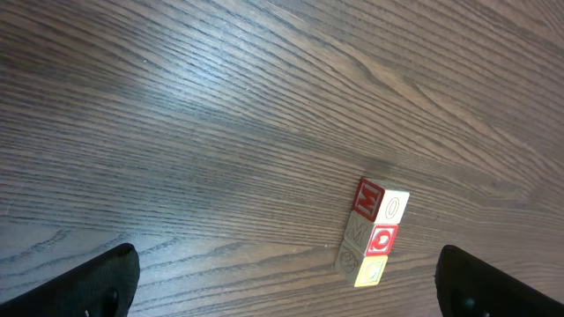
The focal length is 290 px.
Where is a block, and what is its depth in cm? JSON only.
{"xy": [381, 198], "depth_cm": 23.2}
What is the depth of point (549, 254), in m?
0.51
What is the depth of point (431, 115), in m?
0.27
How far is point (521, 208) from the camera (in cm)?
41.1
